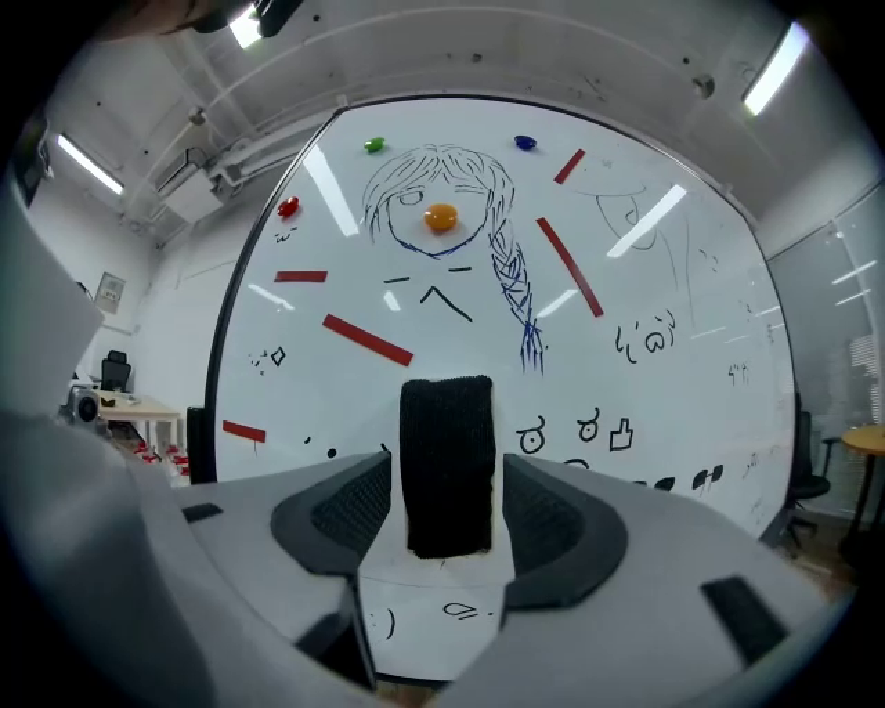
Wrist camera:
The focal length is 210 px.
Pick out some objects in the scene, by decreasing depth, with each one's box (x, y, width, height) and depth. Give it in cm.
- red magnet: [277, 196, 22, 22]; 17.9 cm
- orange magnet: [425, 203, 33, 29]; 16.2 cm
- red magnetic strip: [322, 314, 91, 52]; 15.1 cm

